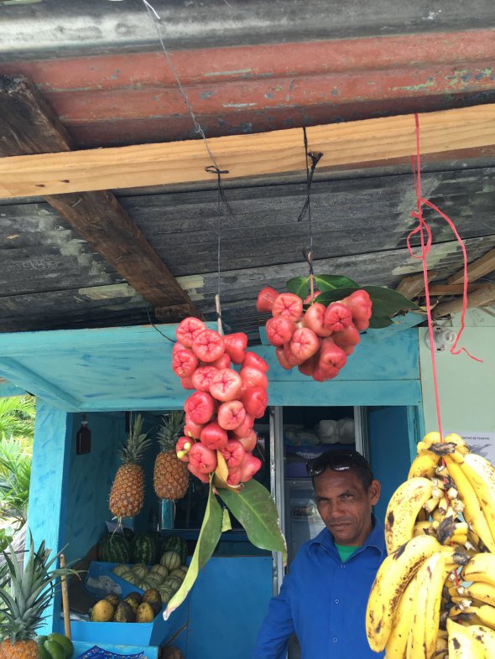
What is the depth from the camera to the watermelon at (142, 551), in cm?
444.1
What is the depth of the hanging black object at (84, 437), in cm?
421.5
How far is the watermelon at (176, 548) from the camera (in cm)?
458.2
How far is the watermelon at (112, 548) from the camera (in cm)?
437.5
